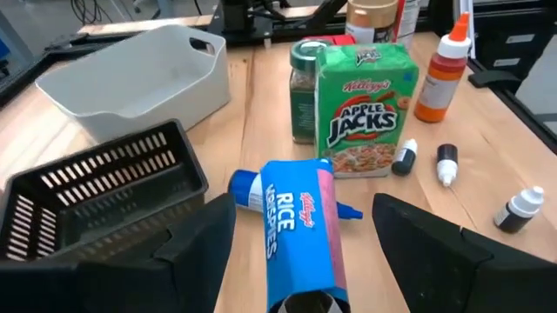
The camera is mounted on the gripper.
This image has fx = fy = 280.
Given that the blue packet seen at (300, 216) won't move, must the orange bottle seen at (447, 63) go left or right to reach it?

Left.

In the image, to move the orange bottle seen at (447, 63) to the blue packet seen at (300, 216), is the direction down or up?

Down.

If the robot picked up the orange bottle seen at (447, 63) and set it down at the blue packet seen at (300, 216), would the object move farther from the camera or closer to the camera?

Closer.

